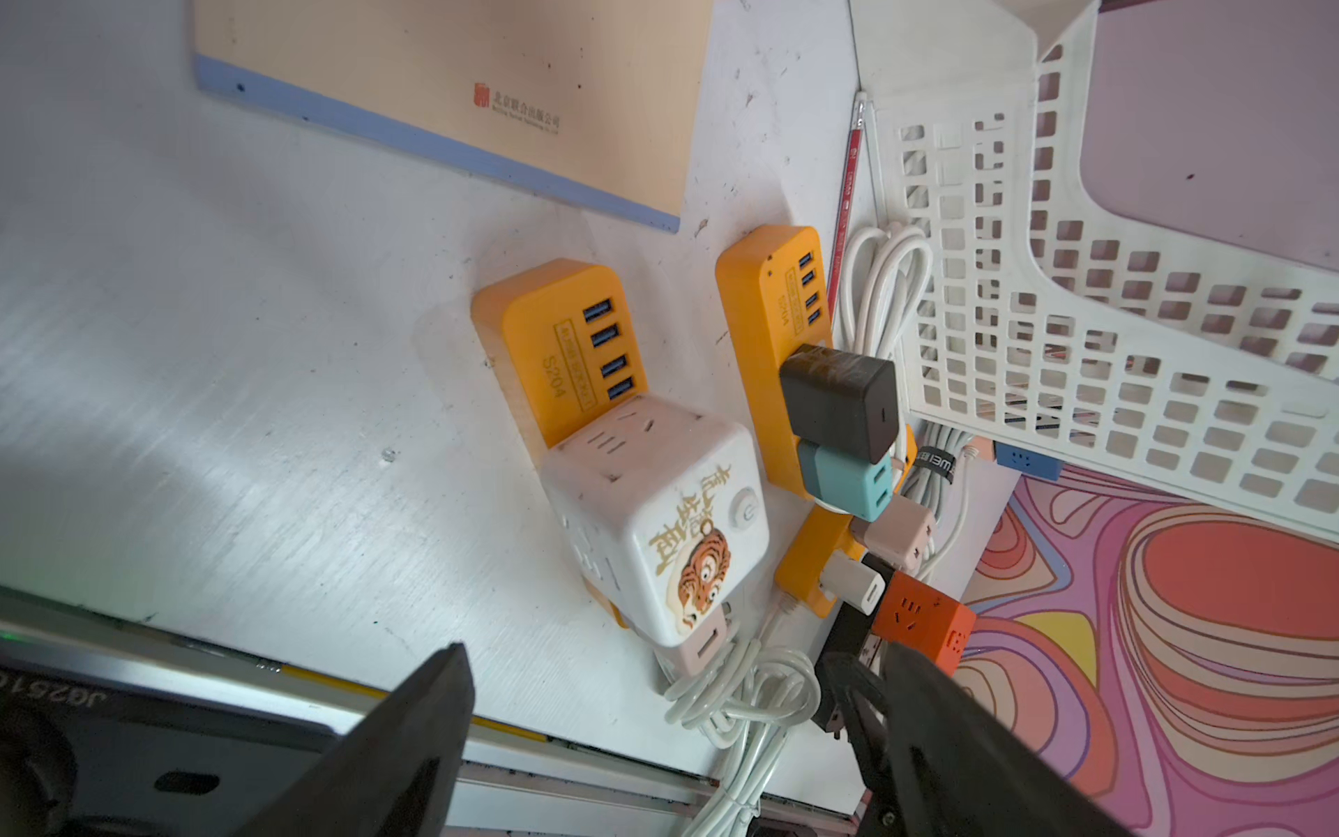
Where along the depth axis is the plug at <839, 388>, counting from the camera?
It's roughly 0.231 m from the lens.

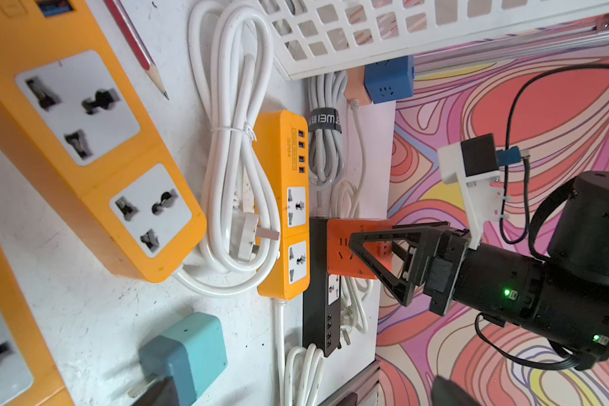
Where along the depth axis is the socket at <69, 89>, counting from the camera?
It's roughly 0.117 m from the lens.

